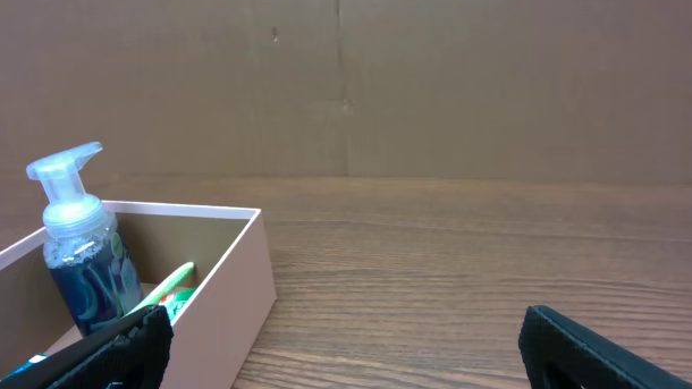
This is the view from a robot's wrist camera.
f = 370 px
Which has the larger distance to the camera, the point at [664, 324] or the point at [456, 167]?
The point at [456, 167]
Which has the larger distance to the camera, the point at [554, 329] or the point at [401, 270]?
The point at [401, 270]
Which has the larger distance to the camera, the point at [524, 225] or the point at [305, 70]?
The point at [305, 70]
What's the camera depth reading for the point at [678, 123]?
52.4 cm
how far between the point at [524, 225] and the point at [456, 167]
16.0 cm
